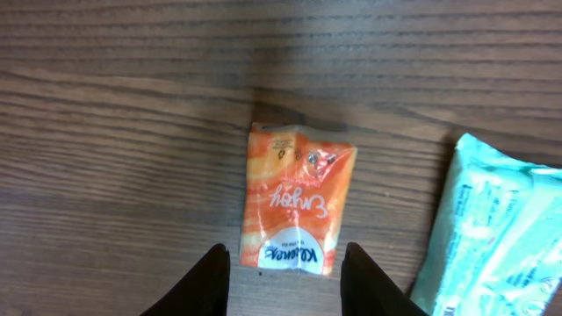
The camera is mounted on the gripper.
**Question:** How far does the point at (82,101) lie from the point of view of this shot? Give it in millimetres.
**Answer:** About 150 millimetres

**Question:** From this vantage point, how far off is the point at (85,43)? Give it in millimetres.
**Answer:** About 141 millimetres

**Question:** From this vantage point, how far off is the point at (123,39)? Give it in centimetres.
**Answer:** About 14.1 centimetres

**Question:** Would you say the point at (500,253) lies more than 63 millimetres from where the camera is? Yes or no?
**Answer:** Yes

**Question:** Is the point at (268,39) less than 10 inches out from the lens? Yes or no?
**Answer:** Yes

